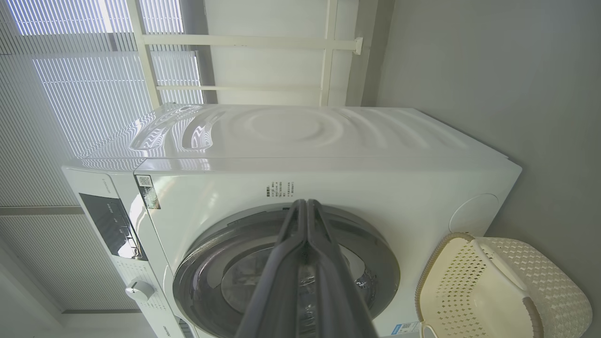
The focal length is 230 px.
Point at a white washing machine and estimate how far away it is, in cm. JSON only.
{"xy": [188, 186], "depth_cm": 35.6}
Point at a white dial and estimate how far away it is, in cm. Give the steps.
Pixel: (138, 290)
Edge pixels: (129, 284), (150, 297)
Span in the image = sqrt((150 - 129)^2 + (297 - 284)^2) = 25 px
Physical span ≈ 5.1 cm
Depth = focal length * physical span / span in the image = 230 * 5.1 / 25 = 46.9 cm
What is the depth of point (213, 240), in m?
0.374
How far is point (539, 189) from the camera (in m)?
0.383
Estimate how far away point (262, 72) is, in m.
1.046
